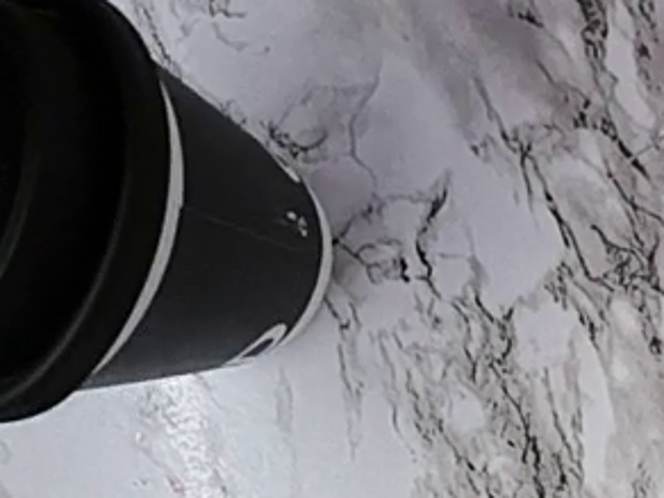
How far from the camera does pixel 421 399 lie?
8.95 inches

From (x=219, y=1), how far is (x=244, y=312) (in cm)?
12.6

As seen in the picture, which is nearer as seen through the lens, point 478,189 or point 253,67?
point 478,189

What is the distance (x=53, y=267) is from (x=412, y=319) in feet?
0.432

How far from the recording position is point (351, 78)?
0.787 feet

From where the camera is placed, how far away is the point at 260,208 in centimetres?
17.3

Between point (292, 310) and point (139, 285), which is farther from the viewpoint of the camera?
point (292, 310)

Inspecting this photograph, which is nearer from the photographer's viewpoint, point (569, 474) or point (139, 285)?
point (139, 285)

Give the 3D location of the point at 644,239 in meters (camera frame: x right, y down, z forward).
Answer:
(0.090, -0.001, 0.215)

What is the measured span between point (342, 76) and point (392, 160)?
3.1cm

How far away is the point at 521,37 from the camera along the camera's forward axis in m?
0.228

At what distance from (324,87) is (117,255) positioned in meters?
0.135

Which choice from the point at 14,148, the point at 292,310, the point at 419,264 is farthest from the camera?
the point at 419,264

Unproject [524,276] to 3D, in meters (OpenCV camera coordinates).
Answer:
(0.055, 0.008, 0.223)

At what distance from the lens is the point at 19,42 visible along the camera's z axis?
4.60 inches

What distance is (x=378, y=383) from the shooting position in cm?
23.1

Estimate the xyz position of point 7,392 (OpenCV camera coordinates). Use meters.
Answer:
(-0.054, 0.025, 0.123)

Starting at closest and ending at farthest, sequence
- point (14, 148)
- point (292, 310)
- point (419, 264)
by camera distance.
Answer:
point (14, 148) < point (292, 310) < point (419, 264)

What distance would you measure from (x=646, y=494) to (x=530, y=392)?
0.047 m

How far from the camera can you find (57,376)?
0.123 metres

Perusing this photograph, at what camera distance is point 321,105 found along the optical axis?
24.2cm

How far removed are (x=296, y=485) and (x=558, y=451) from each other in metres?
0.079

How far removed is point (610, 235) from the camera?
0.217m
